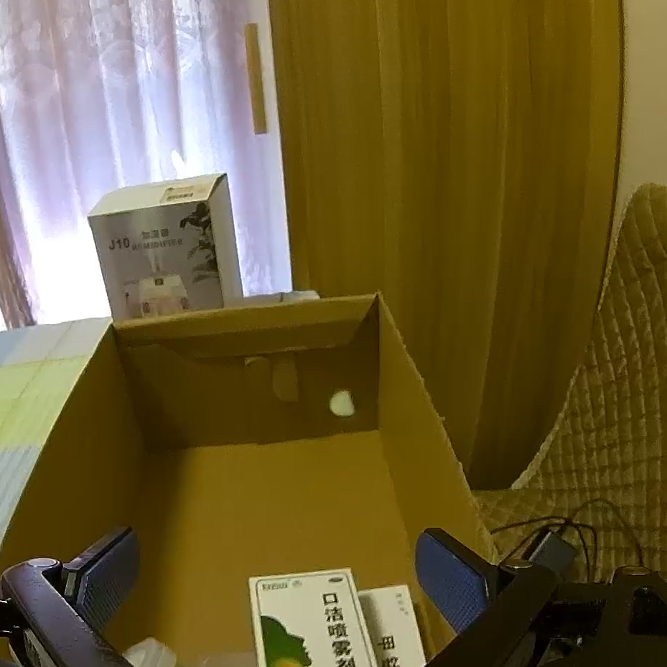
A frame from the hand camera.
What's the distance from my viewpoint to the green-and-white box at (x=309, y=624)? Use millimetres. approximately 250 mm
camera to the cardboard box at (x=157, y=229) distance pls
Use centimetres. approximately 51.6 cm
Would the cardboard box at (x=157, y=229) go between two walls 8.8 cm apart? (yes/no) no
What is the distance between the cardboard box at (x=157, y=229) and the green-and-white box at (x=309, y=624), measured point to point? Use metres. approximately 0.415 m
